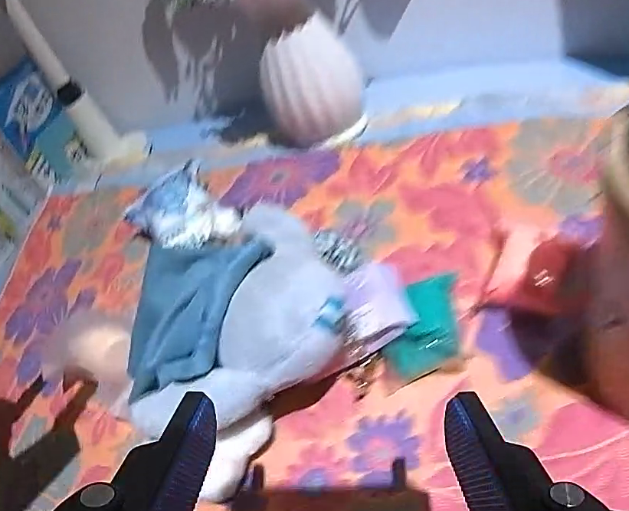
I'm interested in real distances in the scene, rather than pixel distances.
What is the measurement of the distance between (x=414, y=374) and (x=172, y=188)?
255 millimetres

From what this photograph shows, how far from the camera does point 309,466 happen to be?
0.23 m

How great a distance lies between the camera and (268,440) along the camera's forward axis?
0.25m

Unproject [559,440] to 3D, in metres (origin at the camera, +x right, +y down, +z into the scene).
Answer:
(0.116, 0.086, 0.189)

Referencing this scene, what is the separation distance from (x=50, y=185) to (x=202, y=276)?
480mm

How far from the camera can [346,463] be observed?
22.4cm

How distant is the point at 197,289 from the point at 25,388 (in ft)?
0.87

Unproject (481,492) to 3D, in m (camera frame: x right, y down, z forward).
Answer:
(0.035, 0.049, 0.085)

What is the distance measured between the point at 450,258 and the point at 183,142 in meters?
0.43

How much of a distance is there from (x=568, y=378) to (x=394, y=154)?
0.24 m

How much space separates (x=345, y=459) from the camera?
8.92 inches

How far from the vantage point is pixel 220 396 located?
0.20 m

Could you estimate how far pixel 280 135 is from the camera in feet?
1.62

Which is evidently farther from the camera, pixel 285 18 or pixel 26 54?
pixel 26 54

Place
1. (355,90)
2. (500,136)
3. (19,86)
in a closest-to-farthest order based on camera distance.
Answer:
(500,136)
(355,90)
(19,86)

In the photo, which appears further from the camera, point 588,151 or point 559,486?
point 588,151

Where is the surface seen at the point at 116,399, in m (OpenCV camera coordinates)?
(-0.137, 0.098, 0.295)

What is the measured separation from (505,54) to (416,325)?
36.3 centimetres

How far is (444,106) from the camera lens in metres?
0.42

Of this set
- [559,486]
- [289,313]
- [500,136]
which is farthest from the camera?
[500,136]

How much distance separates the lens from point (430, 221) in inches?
12.58

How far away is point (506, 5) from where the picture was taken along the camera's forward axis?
0.41 m

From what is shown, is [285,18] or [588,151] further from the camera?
[285,18]
